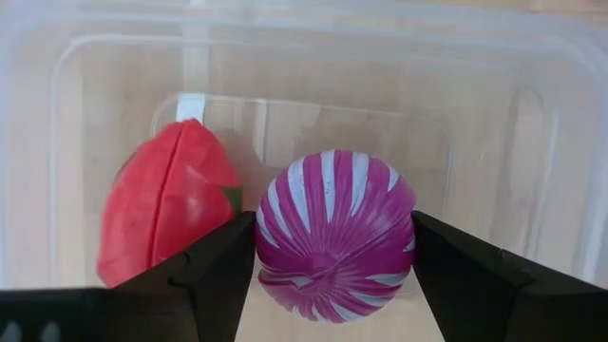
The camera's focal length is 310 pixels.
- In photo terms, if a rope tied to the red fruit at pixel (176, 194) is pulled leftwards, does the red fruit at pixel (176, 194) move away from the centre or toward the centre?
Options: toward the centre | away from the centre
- away from the centre
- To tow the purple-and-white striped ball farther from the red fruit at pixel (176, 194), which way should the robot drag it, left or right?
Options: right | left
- right
